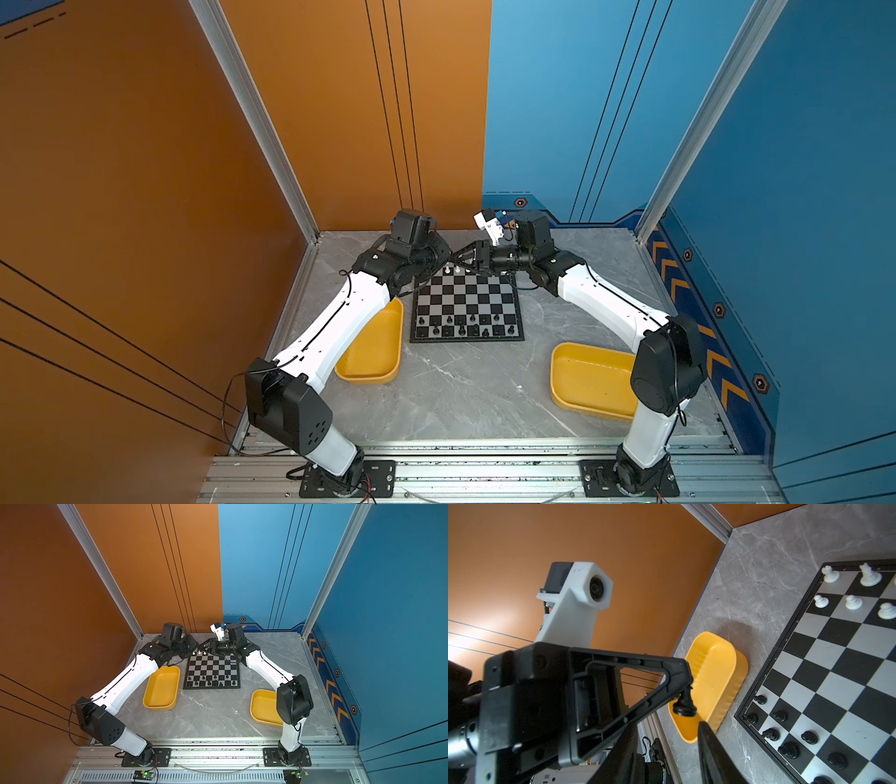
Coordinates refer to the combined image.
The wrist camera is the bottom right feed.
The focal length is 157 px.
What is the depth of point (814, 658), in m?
0.25
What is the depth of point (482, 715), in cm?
7.8
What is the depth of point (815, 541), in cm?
31.9
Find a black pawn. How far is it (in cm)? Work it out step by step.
Position in the image: (685, 705)
Edges: (672, 705), (692, 700)
Size in pixels = sqrt((692 - 672)**2 + (705 - 700)**2) = 21 px
Real size ~ 1.3 cm
Distance = focal length * real size / size in pixels = 157 * 1.3 / 21 = 9.7 cm
